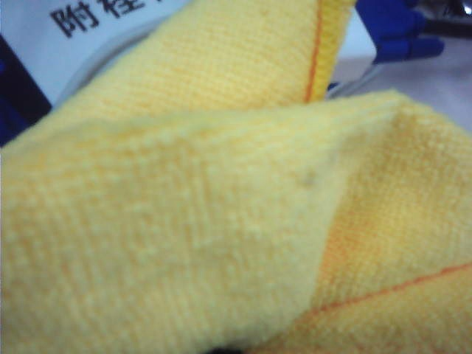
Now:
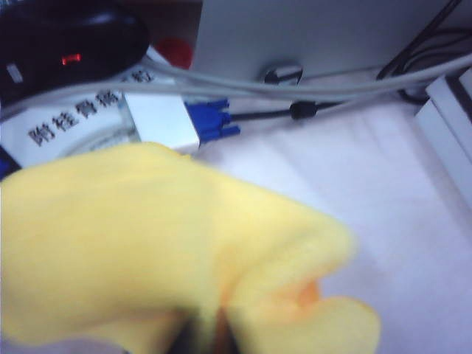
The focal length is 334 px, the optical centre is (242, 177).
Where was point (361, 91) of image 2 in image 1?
out of view
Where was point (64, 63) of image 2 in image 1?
out of view
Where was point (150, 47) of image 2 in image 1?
out of view
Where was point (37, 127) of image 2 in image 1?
[69, 6]
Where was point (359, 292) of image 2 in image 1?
out of view
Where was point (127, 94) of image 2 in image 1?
out of view
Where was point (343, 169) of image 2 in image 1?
out of view
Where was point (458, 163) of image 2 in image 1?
out of view
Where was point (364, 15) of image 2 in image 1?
out of view
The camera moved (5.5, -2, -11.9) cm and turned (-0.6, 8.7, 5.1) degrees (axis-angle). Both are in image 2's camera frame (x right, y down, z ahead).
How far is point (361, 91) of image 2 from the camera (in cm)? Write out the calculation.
Same point in image 1: out of view, so can't triangulate
Depth by eye ~ 32.2 cm
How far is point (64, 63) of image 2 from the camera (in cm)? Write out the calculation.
Same point in image 1: out of view, so can't triangulate
Depth by eye ~ 22.2 cm
